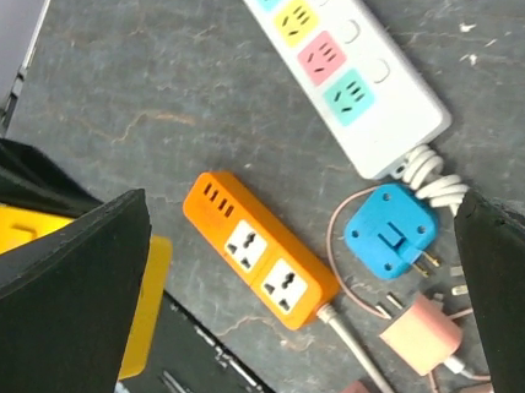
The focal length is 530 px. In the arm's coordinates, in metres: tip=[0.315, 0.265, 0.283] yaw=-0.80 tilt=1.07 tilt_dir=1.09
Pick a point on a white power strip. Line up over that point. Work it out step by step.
White power strip: at (380, 108)
Spot straight below the gripper: (492, 194)
Error right in the image ≈ -0.073 m
Error up in the image ≈ 0.064 m
Image right, in the arm's axes = (cos(yaw), sin(yaw)) = (cos(-0.80), sin(-0.80)) = (0.697, -0.717)
Image up, in the arm's axes = (-sin(yaw), cos(yaw)) = (0.717, 0.697)
Move = error right × image right + error up × image up = -0.073 × (0.697, -0.717) + 0.064 × (0.717, 0.697) = (-0.005, 0.097) m
New position = tip + move = (0.315, 0.265) + (-0.005, 0.097) = (0.310, 0.362) m
Length of the move = √((-0.005)² + 0.097²) = 0.097 m
Lined up before moving (within 0.02 m)? 0.097 ≥ 0.02, so no
